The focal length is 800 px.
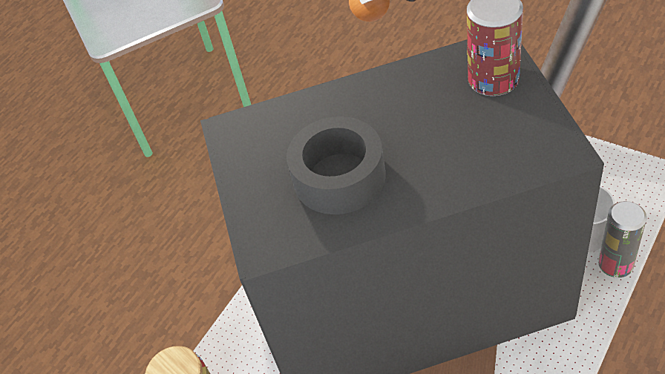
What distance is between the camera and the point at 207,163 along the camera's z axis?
269.1 centimetres

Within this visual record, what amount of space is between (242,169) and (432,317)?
32.7 cm

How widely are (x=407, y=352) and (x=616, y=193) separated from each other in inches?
18.87

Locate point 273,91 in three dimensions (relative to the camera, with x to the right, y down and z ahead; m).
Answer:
(-0.211, -0.340, 2.865)

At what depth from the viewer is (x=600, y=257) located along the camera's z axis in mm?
1246

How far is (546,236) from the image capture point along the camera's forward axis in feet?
3.328

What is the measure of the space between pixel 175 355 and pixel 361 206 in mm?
371

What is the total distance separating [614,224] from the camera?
1.154 meters

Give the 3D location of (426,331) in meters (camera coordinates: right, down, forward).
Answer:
(0.130, 0.200, 1.111)

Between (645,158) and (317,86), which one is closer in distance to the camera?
(317,86)

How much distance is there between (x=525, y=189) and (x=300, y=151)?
0.267 metres

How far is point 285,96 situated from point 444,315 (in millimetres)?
366

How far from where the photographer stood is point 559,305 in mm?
1164

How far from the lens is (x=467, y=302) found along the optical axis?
1083mm

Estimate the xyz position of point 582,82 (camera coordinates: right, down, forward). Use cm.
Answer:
(83.4, -34.8, 267.9)

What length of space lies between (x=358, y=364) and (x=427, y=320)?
12.2cm

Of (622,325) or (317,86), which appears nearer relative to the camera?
(317,86)

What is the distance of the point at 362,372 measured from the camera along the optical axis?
1.147 metres

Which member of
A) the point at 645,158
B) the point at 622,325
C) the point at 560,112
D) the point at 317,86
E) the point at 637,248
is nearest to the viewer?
the point at 560,112

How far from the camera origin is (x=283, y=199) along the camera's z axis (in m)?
0.973

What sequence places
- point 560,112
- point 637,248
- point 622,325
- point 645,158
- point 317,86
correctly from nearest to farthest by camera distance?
point 560,112 < point 317,86 < point 637,248 < point 645,158 < point 622,325

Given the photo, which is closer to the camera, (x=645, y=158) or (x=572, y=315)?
(x=572, y=315)

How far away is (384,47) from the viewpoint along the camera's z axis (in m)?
2.927
